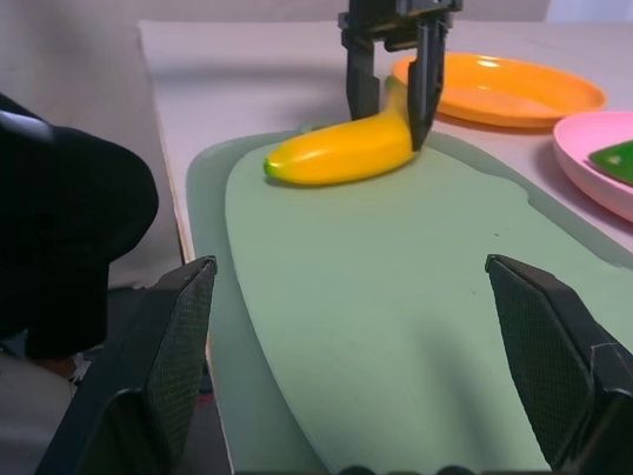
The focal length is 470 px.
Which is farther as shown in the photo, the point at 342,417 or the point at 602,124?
the point at 602,124

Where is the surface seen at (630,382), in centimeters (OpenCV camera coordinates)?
(5.2, 2.4, 7.7)

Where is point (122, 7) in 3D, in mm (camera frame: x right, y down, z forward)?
(-349, -415, 831)

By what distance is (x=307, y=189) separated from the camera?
0.290 metres

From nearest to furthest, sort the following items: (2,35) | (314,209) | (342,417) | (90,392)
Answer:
(90,392) → (342,417) → (314,209) → (2,35)

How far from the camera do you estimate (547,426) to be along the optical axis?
0.092 meters

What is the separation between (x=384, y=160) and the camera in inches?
11.79

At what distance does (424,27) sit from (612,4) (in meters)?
1.073

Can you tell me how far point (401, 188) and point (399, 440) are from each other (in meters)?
0.177

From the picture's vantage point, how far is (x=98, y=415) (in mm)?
72

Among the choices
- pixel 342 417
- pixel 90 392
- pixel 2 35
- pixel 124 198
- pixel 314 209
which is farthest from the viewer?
pixel 2 35

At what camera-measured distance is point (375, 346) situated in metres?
0.192

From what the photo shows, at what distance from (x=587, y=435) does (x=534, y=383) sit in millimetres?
19

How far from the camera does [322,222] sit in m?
0.264

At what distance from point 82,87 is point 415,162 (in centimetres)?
78.5

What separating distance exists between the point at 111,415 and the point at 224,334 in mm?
118

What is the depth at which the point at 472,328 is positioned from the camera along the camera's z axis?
0.659 feet

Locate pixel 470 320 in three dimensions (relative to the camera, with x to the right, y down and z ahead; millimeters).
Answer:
(68, 37, 205)

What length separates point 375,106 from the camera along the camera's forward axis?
14.19 inches

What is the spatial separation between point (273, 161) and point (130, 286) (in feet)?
3.448

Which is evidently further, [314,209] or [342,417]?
[314,209]

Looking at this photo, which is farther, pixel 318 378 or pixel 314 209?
pixel 314 209

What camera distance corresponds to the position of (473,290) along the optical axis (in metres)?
0.221
